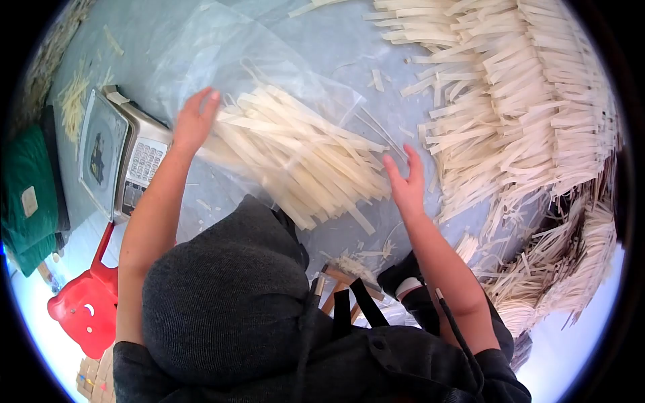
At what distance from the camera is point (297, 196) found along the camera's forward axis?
16.04 inches

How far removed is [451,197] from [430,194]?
0.079 meters

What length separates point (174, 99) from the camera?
1.216 ft

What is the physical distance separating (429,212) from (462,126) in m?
0.257

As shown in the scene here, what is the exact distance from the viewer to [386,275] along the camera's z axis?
62.9 centimetres

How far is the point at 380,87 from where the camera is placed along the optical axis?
15.52 inches

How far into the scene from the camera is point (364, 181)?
1.344 ft

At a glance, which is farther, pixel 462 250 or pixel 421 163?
pixel 462 250

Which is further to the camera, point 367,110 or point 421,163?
point 367,110

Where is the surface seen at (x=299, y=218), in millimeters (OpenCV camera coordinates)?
(-32, 41, 415)

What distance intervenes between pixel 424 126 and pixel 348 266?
444mm

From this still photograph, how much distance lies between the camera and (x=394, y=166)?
0.355 m

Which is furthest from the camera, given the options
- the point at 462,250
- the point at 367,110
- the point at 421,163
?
the point at 462,250

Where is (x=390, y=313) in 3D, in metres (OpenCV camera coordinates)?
(0.332, 0.514, 0.770)

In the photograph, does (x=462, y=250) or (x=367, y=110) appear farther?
(x=462, y=250)

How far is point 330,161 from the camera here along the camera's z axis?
0.394 metres

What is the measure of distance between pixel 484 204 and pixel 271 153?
68.7 cm

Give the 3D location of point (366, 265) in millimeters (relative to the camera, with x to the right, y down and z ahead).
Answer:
(156, 209, 597)

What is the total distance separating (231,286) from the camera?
0.421ft

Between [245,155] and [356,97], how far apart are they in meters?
0.237

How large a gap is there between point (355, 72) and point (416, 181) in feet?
0.862

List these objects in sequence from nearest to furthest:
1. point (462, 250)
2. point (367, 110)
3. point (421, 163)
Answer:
1. point (421, 163)
2. point (367, 110)
3. point (462, 250)

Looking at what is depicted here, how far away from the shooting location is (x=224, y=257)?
14.6 cm
